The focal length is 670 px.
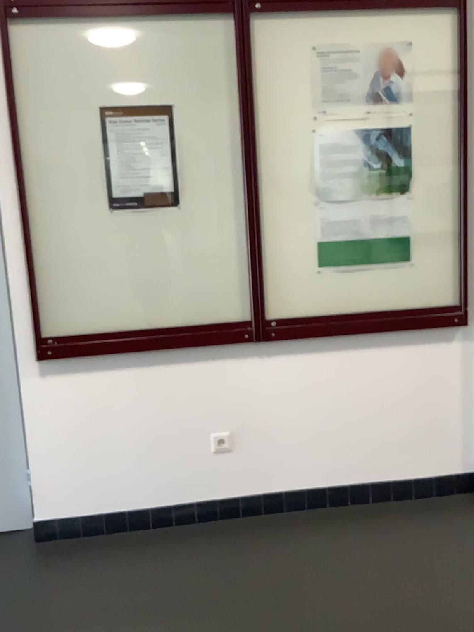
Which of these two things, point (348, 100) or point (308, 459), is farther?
point (308, 459)

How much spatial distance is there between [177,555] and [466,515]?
1228mm

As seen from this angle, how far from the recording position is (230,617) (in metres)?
2.31

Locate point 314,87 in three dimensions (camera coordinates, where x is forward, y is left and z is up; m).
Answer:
(2.66, -0.31, 0.92)

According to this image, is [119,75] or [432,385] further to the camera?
[432,385]

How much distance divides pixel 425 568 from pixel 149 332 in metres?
1.40

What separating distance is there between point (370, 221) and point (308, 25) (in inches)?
32.5

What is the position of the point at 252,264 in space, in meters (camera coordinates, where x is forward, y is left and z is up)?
(2.77, -0.06, 0.21)

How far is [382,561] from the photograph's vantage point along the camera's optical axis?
2.57 meters

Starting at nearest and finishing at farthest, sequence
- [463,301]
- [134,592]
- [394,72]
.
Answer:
[134,592], [394,72], [463,301]

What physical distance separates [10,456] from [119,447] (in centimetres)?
48

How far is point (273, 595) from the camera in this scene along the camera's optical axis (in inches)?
95.0

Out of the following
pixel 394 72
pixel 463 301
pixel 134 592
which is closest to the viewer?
pixel 134 592

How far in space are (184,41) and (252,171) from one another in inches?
22.5

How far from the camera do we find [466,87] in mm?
2719

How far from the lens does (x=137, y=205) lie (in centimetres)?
268

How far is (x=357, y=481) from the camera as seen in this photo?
303cm

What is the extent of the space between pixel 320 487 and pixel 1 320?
5.14 feet

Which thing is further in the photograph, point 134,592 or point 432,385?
point 432,385

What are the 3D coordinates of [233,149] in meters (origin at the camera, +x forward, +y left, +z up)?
(2.68, 0.01, 0.67)

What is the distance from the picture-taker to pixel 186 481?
294cm

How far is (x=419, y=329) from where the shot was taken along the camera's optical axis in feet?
9.54

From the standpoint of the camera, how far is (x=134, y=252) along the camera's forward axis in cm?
272
